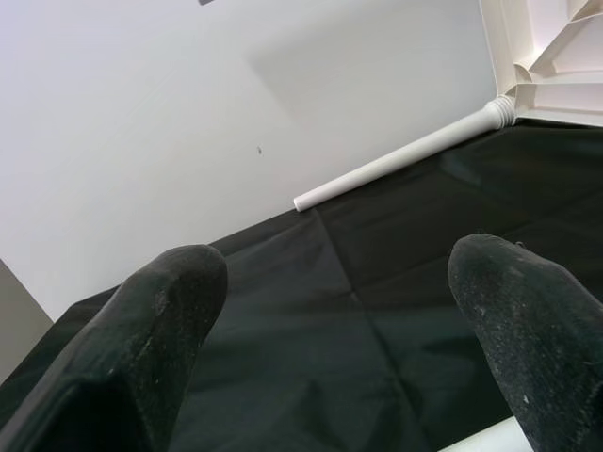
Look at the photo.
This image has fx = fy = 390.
Question: Estimate, in the real 3D scene, the distance from the leg seen at (396,160) to the spot at (247,213).
Options: 28 centimetres | 14 centimetres | 59 centimetres
Answer: 28 centimetres

Question: Give me the range from the camera to the leg seen at (396,160).
Options: 184 centimetres | 66 centimetres | 111 centimetres | 307 centimetres
Answer: 66 centimetres

Question: Is the spot at (247,213) nearer than 30 centimetres to the camera or not?
Options: No | Yes
Answer: No

Question: Tell me the distance from the camera to the spot at (584,231).
Options: 35 centimetres | 50 centimetres | 17 centimetres | 24 centimetres
Answer: 35 centimetres

Question: Measure the spot at (381,229) to the spot at (584,231), straight line.
Options: 36 centimetres | 22 centimetres | 59 centimetres | 95 centimetres
Answer: 22 centimetres

